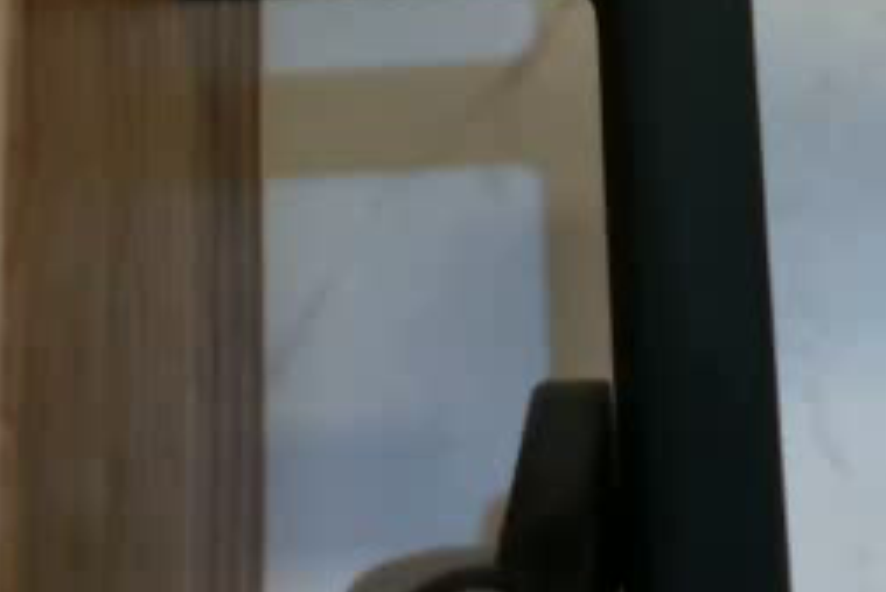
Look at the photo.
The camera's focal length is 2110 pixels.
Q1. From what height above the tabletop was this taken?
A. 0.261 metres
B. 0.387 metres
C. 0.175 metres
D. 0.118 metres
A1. A

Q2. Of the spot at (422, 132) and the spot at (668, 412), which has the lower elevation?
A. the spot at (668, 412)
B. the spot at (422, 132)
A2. B

